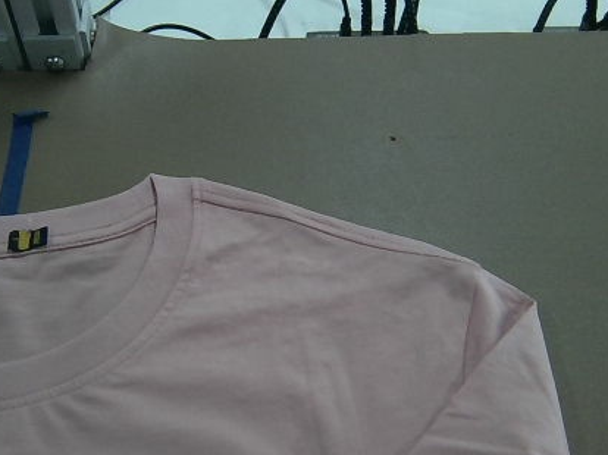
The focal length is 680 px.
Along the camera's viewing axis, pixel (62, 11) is 32 centimetres out.
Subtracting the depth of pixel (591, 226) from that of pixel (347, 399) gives -6 centimetres.
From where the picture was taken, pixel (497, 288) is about 30 centimetres away.
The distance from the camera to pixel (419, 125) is 36 centimetres.
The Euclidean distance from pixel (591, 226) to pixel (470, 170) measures 6 centimetres.
